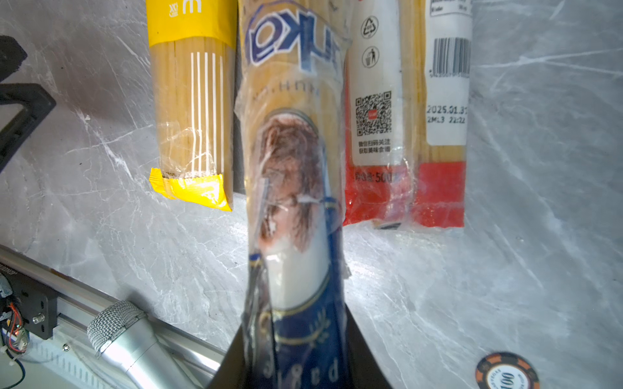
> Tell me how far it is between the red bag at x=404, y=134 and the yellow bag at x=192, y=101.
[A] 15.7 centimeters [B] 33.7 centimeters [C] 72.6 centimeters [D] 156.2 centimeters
A
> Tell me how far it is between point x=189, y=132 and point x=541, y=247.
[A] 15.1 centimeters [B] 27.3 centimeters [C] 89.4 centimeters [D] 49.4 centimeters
B
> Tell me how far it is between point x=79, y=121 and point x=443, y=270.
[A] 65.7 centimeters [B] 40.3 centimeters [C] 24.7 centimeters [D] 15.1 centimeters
B
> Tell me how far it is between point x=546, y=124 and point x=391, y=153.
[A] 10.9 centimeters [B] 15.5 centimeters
A
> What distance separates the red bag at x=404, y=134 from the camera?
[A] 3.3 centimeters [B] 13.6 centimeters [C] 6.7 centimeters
B
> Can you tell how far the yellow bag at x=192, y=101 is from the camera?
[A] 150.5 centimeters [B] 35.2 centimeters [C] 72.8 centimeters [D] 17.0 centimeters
D
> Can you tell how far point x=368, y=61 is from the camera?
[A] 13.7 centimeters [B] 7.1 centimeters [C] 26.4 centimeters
A
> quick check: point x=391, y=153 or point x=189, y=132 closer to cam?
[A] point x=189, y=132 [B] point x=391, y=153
B
